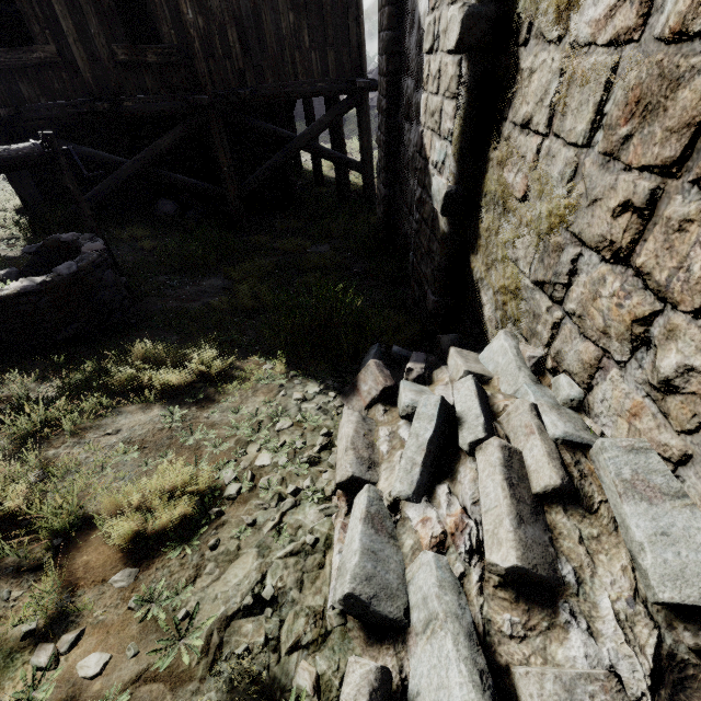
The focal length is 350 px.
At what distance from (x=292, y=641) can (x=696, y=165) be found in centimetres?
283

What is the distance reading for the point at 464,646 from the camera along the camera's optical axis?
1445mm

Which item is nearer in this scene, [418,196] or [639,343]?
[639,343]

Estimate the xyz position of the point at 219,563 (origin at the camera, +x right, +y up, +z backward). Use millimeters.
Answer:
(-767, -1249, -2055)

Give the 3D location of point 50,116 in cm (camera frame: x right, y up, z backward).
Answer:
(-657, 513, -769)

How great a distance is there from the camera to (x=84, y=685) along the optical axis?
156cm

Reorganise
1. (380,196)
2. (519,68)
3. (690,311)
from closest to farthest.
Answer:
(690,311) < (519,68) < (380,196)

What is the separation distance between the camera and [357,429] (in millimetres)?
2785

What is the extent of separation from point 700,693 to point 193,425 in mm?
3360

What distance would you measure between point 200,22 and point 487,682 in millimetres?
11890

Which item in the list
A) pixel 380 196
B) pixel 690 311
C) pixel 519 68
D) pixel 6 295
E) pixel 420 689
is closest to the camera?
pixel 420 689

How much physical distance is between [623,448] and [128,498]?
2940 mm

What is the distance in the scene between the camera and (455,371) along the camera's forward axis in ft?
10.2

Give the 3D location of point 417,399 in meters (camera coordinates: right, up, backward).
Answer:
(0.51, -0.37, -2.63)

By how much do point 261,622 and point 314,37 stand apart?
12356 millimetres

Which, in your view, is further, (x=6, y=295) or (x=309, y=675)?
(x=6, y=295)

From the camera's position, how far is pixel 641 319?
5.97ft

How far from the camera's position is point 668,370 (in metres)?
1.69

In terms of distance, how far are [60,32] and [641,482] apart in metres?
11.7

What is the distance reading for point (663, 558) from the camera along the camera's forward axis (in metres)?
1.52

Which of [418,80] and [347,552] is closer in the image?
[347,552]

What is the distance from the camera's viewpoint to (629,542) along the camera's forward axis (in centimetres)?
167

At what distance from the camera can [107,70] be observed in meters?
7.82
